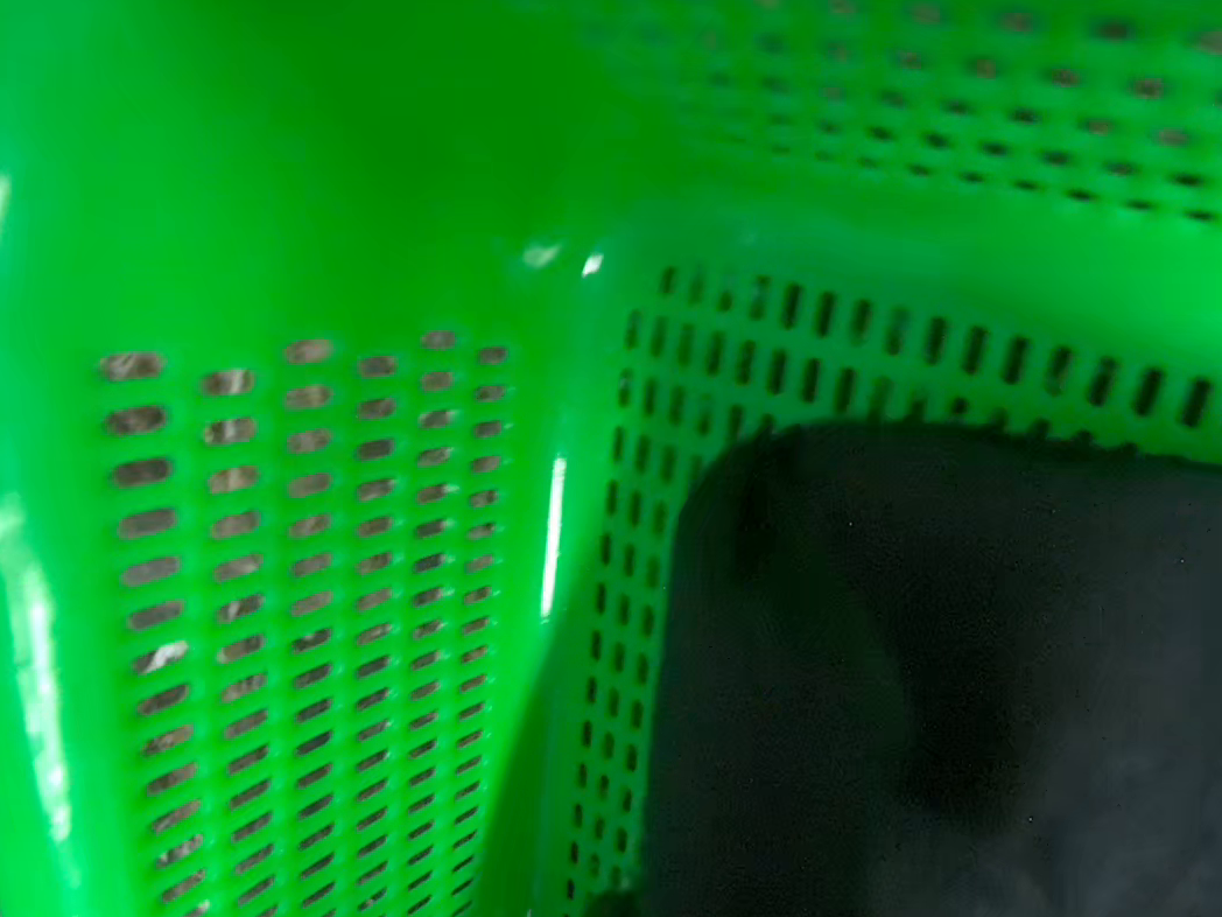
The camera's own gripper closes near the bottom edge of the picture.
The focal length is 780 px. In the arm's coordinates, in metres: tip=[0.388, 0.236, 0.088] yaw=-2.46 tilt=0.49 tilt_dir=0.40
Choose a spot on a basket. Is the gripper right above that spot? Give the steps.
Basket: pixel (322, 116)
Where the gripper would land: (873, 633)
Gap right in the image: about -0.061 m
Gap up in the image: about 0.085 m
Image right, in the arm's axes = (cos(yaw), sin(yaw)) = (cos(-2.46), sin(-2.46)) = (-0.777, -0.630)
Image up, in the arm's axes = (-sin(yaw), cos(yaw)) = (0.630, -0.777)
Move = gap right * image right + gap up * image up = -0.061 * (-0.777, -0.630) + 0.085 * (0.630, -0.777) = (0.101, -0.028) m
Goal = tip + move = (0.388, 0.236) + (0.101, -0.028) = (0.489, 0.208) m
Length of the move = sqrt(0.101^2 + (-0.028)^2) = 0.105 m
Lined up (within 0.02 m)? 0.105 >= 0.02, so no
